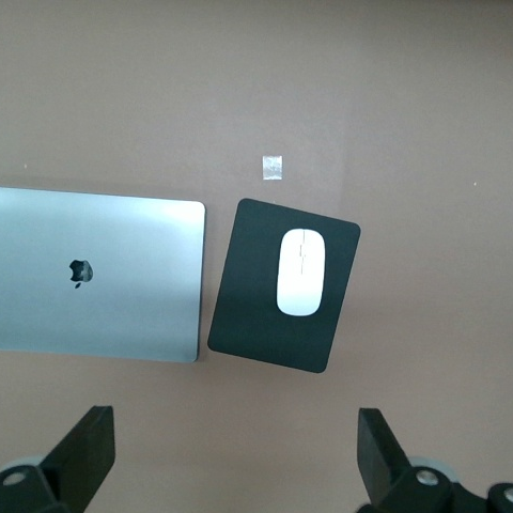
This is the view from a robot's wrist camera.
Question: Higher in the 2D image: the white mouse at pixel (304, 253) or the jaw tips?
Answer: the white mouse at pixel (304, 253)

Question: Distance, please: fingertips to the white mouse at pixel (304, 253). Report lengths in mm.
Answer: 384 mm

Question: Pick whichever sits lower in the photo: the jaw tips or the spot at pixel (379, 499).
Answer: the spot at pixel (379, 499)

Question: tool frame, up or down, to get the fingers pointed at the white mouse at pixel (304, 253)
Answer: up

